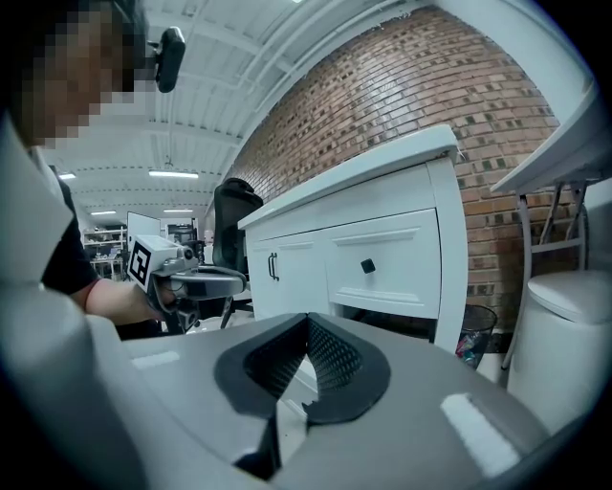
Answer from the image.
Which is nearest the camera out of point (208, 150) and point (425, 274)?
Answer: Point (425, 274).
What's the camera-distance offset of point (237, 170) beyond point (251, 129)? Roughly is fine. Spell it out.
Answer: Forty-nine centimetres.
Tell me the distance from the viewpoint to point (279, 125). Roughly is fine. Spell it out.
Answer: One hundred thirty-five centimetres.
